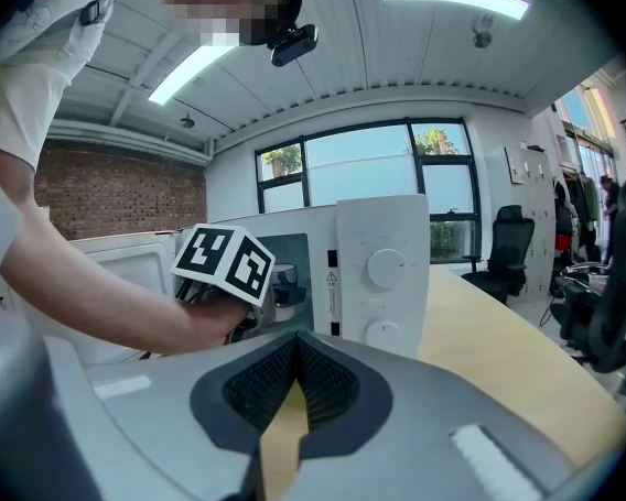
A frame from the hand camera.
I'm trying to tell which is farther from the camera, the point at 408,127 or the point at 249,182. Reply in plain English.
The point at 249,182 is the more distant one.
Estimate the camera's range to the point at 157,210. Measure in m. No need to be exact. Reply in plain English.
It's roughly 2.1 metres from the lens.
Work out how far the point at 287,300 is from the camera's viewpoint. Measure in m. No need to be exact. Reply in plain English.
The depth is 0.2 metres.
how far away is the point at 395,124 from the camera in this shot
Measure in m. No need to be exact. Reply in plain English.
It's 2.0 metres away.
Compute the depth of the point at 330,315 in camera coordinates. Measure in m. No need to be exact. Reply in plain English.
Looks like 0.2 metres.
